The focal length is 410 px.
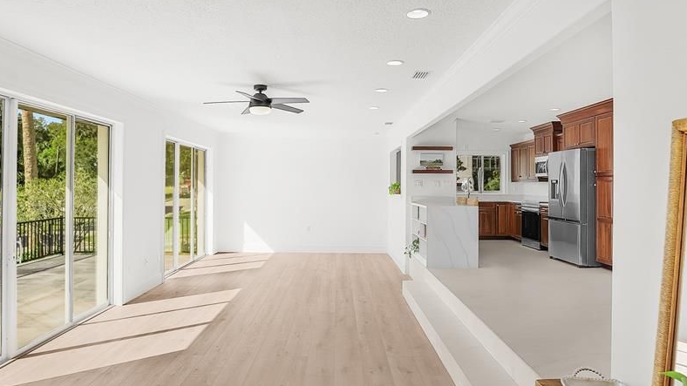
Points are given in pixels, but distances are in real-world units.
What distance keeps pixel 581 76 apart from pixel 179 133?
5.91 metres

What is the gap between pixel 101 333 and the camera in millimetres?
4205

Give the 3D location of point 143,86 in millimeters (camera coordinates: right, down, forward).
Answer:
(-2376, -1263, 4772)

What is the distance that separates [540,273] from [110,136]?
586 cm

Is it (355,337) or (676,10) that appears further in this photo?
(355,337)

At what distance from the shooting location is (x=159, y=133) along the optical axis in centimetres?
618

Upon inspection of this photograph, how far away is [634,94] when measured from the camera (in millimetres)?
1663

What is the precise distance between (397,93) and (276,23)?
257cm

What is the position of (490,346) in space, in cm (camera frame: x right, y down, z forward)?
(114, 120, 328)

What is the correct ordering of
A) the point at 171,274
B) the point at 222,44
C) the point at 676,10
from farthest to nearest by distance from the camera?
the point at 171,274 → the point at 222,44 → the point at 676,10

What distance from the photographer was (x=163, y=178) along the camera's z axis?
6.28 m

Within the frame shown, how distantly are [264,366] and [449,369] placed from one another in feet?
4.97

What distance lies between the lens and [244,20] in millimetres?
2862

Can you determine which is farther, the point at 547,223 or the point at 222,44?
the point at 547,223

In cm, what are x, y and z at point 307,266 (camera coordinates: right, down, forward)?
(-70, 138, 780)

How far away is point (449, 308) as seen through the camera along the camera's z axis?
14.7 ft

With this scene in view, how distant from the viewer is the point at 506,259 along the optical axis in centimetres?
666

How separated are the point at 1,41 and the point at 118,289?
3135 mm

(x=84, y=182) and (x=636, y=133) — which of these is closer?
(x=636, y=133)

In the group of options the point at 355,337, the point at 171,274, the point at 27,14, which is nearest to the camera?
the point at 27,14

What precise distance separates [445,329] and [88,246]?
4.04m

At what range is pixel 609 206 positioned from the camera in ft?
18.7

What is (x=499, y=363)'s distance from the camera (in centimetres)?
307
